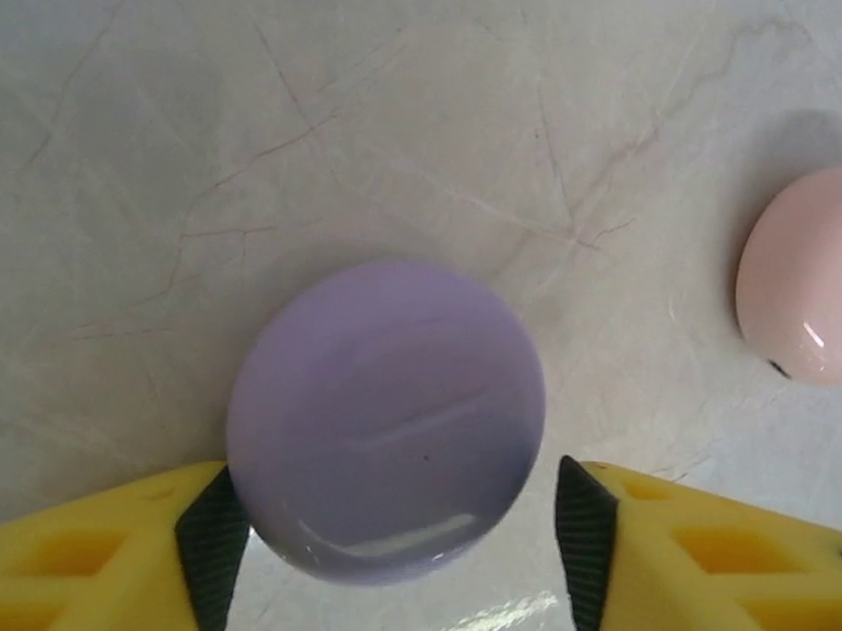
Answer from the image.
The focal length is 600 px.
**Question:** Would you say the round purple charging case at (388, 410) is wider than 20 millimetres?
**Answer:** yes

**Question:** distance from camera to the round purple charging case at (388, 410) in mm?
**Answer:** Depth: 79 millimetres.

